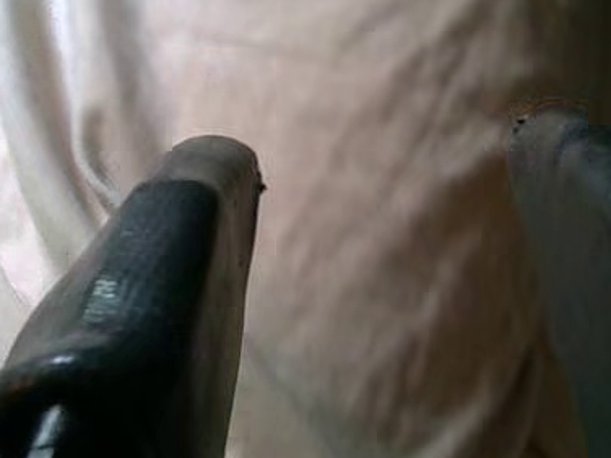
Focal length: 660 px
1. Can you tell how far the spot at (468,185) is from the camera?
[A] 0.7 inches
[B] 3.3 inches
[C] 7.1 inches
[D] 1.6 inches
[C] 7.1 inches
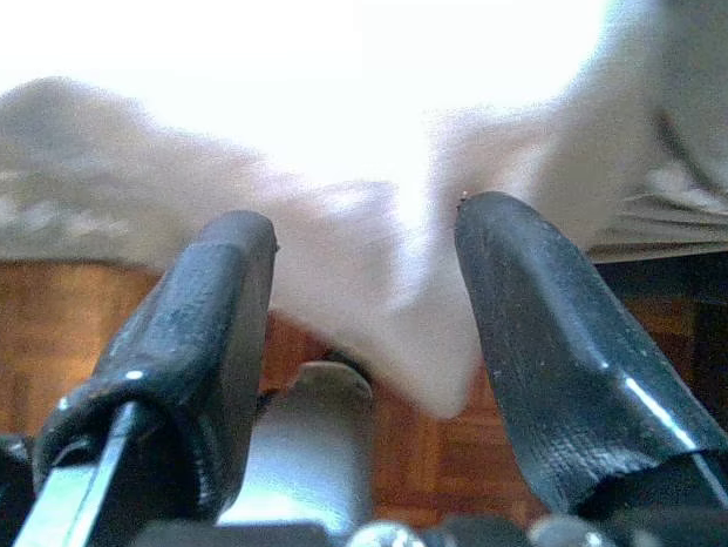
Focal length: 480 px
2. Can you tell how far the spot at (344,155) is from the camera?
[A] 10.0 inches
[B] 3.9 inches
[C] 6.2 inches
[B] 3.9 inches
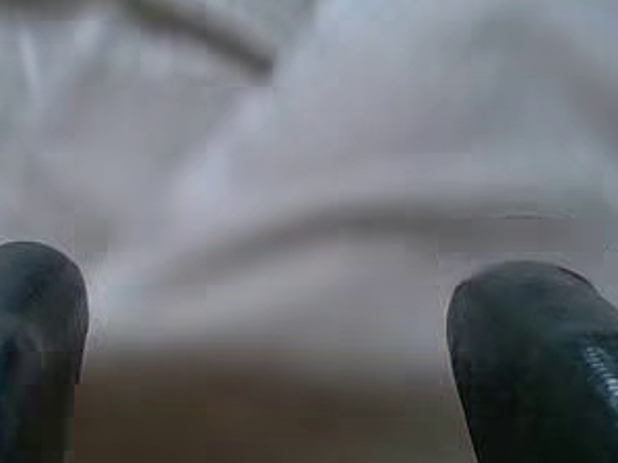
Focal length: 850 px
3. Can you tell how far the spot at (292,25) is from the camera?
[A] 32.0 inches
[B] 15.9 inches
[B] 15.9 inches
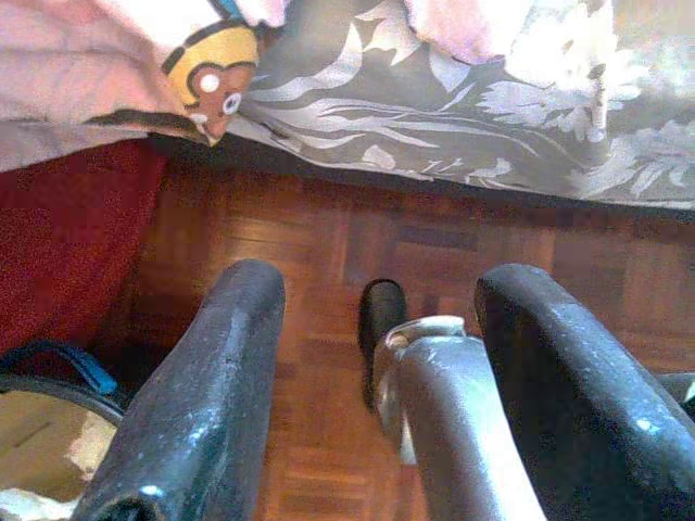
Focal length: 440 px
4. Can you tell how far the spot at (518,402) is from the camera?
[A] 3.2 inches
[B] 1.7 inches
[A] 3.2 inches
